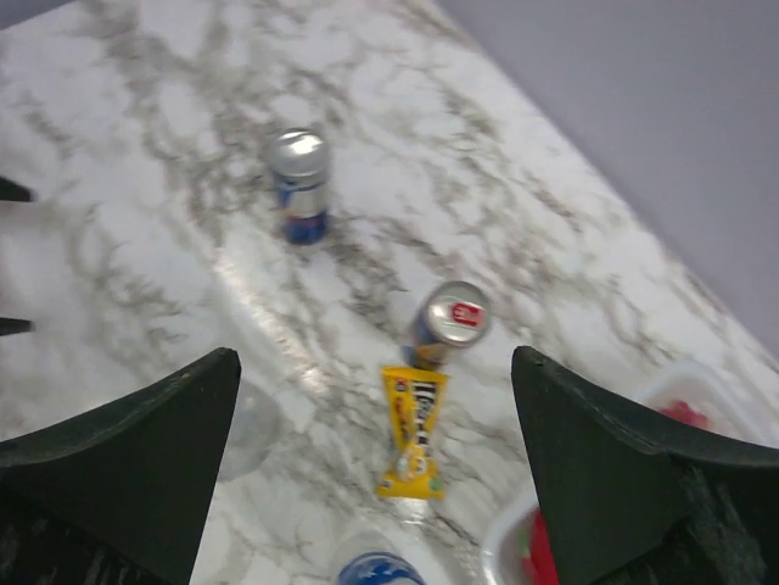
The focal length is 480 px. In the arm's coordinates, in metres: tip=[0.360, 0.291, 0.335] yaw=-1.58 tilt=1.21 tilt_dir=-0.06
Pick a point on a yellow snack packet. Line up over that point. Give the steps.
Yellow snack packet: pixel (415, 390)
Going straight down, the gripper lands at: (344, 427)
Error right in the image ~ 0.065 m
Error up in the image ~ 0.031 m
Image right, in the arm's axes = (cos(yaw), sin(yaw)) = (cos(-1.58), sin(-1.58)) = (-0.009, -1.000)
Image up, in the arm's axes = (-sin(yaw), cos(yaw)) = (1.000, -0.009)
Move = error right * image right + error up * image up = 0.065 * (-0.009, -1.000) + 0.031 * (1.000, -0.009) = (0.030, -0.065) m
New position = tip + move = (0.360, 0.291) + (0.030, -0.065) = (0.390, 0.226) m
Length of the move = sqrt(0.030**2 + (-0.065)**2) = 0.072 m
Lined up already (within 0.02 m)? 0.072 >= 0.02, so no
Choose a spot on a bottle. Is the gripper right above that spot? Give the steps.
Bottle: pixel (366, 560)
Going straight down, the gripper lands at: (344, 427)
Error right in the image ~ 0.014 m
Error up in the image ~ -0.094 m
Image right, in the arm's axes = (cos(yaw), sin(yaw)) = (cos(-1.58), sin(-1.58)) = (-0.009, -1.000)
Image up, in the arm's axes = (-sin(yaw), cos(yaw)) = (1.000, -0.009)
Move = error right * image right + error up * image up = 0.014 * (-0.009, -1.000) + (-0.094) * (1.000, -0.009) = (-0.094, -0.013) m
New position = tip + move = (0.360, 0.291) + (-0.094, -0.013) = (0.266, 0.278) m
Length of the move = sqrt((-0.094)**2 + (-0.013)**2) = 0.095 m
Lined up (within 0.02 m)? 0.095 >= 0.02, so no
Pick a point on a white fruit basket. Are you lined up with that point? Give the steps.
White fruit basket: pixel (690, 383)
Going straight down, the gripper lands at: (344, 427)
Error right in the image ~ 0.293 m
Error up in the image ~ 0.028 m
Image right, in the arm's axes = (cos(yaw), sin(yaw)) = (cos(-1.58), sin(-1.58)) = (-0.009, -1.000)
Image up, in the arm's axes = (-sin(yaw), cos(yaw)) = (1.000, -0.009)
Move = error right * image right + error up * image up = 0.293 * (-0.009, -1.000) + 0.028 * (1.000, -0.009) = (0.025, -0.293) m
New position = tip + move = (0.360, 0.291) + (0.025, -0.293) = (0.385, -0.002) m
Length of the move = sqrt(0.025**2 + (-0.293)**2) = 0.294 m
Lined up (within 0.02 m)? 0.294 >= 0.02, so no
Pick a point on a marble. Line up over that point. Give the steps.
Marble: pixel (150, 258)
Going straight down, the gripper lands at: (344, 427)
Error right in the image ~ -0.197 m
Error up in the image ~ 0.162 m
Image right, in the arm's axes = (cos(yaw), sin(yaw)) = (cos(-1.58), sin(-1.58)) = (-0.009, -1.000)
Image up, in the arm's axes = (-sin(yaw), cos(yaw)) = (1.000, -0.009)
Move = error right * image right + error up * image up = -0.197 * (-0.009, -1.000) + 0.162 * (1.000, -0.009) = (0.164, 0.196) m
New position = tip + move = (0.360, 0.291) + (0.164, 0.196) = (0.524, 0.487) m
Length of the move = sqrt(0.164**2 + 0.196**2) = 0.256 m
Lined up already (within 0.02 m)? 0.256 >= 0.02, so no
